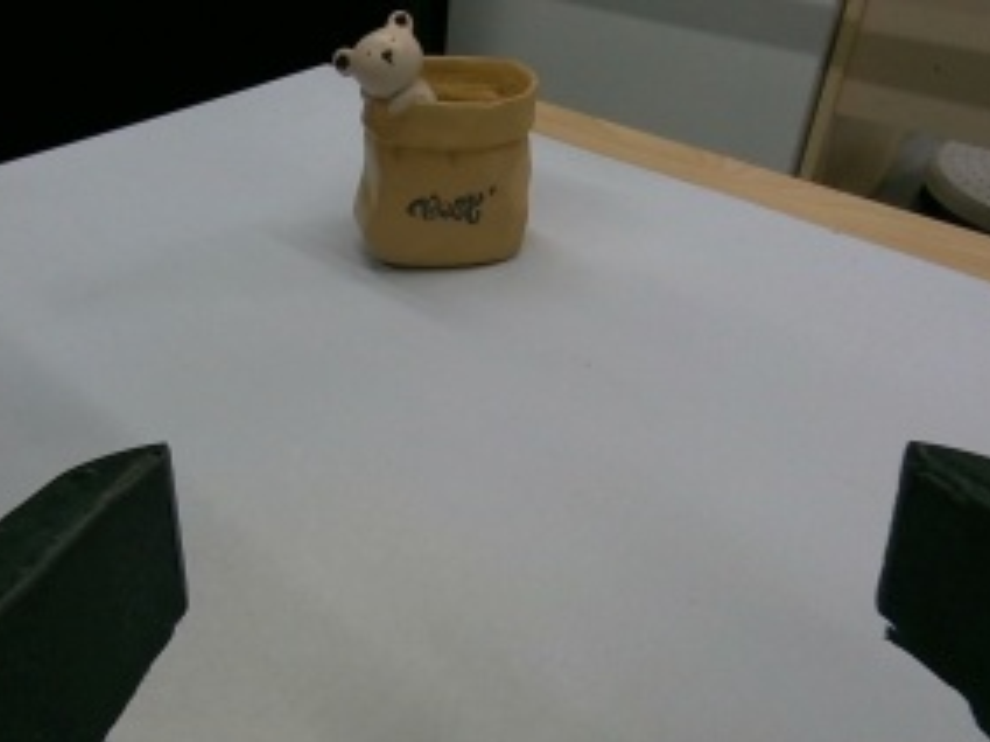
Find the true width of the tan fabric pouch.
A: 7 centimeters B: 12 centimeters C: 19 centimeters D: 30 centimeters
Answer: A
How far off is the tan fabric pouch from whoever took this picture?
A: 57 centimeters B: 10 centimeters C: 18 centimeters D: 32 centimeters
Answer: D
